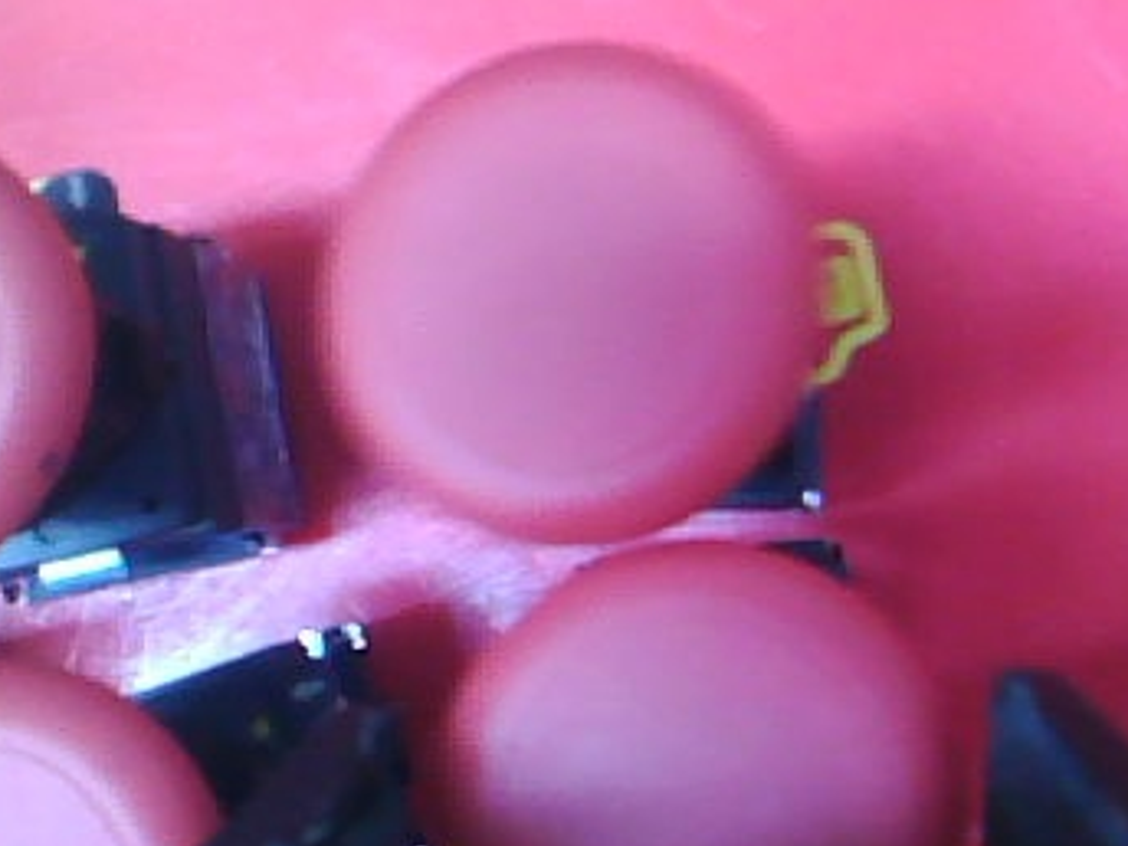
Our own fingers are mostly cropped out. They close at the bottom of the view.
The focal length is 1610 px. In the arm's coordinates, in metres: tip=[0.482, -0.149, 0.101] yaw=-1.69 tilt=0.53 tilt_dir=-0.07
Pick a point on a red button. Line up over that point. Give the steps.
Red button: at (709, 808)
Where the gripper would land: (719, 818)
Gap right in the image ≈ 0.000 m
Gap up in the image ≈ 0.001 m
Image right, in the arm's axes = (cos(yaw), sin(yaw)) = (cos(-1.69), sin(-1.69)) = (-0.119, -0.993)
Image up, in the arm's axes = (-sin(yaw), cos(yaw)) = (0.993, -0.119)
Move = gap right × image right + gap up × image up = 0.000 × (-0.119, -0.993) + 0.001 × (0.993, -0.119) = (0.001, 0.000) m
New position = tip + move = (0.482, -0.149) + (0.001, 0.000) = (0.483, -0.149) m
Distance to move = √(0.001² + 0.000²) = 0.001 m
Lined up already (within 0.02 m)? 0.001 < 0.02, so yes
